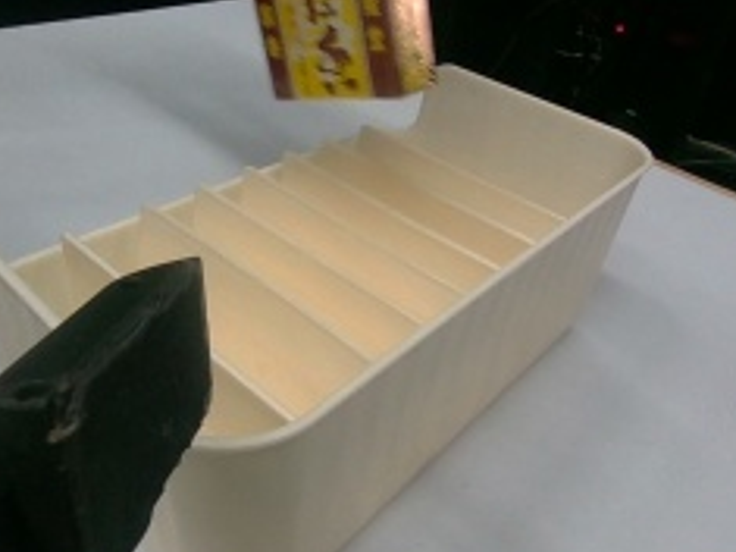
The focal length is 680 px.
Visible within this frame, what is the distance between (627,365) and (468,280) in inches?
4.07

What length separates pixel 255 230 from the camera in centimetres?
27.2

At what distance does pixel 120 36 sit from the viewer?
577mm

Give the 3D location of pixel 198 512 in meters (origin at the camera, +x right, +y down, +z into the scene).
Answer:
(-0.038, 0.053, 0.157)

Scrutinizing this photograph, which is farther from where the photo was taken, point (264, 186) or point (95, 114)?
point (95, 114)

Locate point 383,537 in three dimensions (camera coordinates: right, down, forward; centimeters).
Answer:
(0.6, 8.7, 22.8)

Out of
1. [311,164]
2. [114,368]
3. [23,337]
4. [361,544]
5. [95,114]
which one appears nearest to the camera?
[114,368]

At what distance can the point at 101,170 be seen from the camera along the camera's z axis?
15.73 inches

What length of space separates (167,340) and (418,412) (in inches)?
5.16

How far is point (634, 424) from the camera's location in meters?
0.280

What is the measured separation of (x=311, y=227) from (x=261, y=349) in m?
0.054

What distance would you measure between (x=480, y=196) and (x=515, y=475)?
0.399 feet

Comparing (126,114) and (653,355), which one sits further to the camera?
(126,114)

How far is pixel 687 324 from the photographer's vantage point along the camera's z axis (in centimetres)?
33.9

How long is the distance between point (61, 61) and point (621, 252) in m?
0.427

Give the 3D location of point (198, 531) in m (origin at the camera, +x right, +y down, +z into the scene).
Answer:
(-0.039, 0.060, 0.163)

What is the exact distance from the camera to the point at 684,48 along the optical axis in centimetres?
213.3

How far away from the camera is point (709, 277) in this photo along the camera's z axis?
37.6 centimetres

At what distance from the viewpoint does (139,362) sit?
0.246 ft

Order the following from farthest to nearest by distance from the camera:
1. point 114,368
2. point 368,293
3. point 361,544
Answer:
1. point 368,293
2. point 361,544
3. point 114,368

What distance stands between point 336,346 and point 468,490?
0.241 ft

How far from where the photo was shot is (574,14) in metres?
2.084

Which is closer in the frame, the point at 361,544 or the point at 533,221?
the point at 361,544
